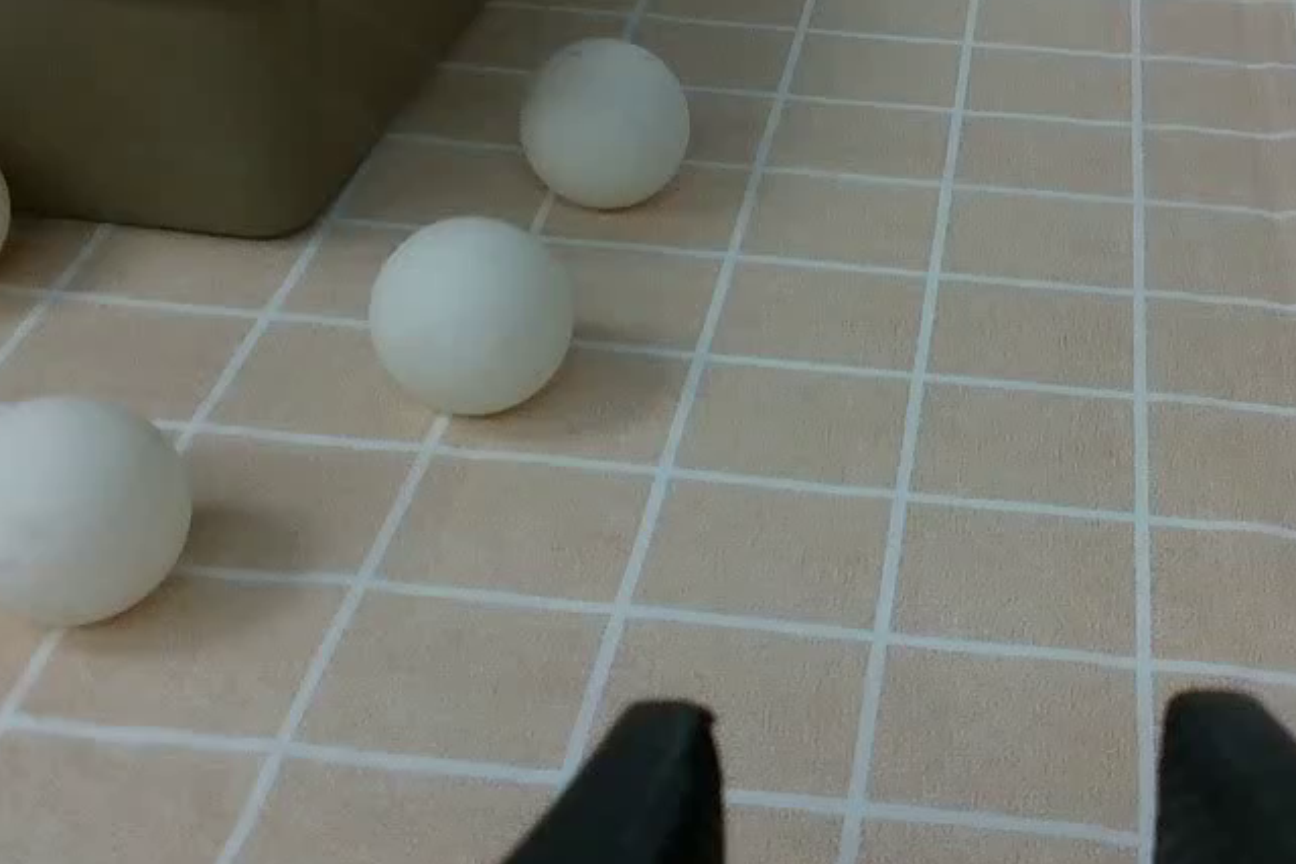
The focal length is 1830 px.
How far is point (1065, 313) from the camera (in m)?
0.425
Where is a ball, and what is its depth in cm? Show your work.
Position in the image: (72, 485)
Opposite edges: (14, 610), (116, 405)
Apparent size = √((116 - 14)² + (610 - 405)²) = 229 px
Physical size ≈ 3.8 cm
Depth = focal length · physical size / apparent size = 1830 · 3.8 / 229 = 30.4 cm
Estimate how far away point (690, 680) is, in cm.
32.8
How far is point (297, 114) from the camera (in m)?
0.405
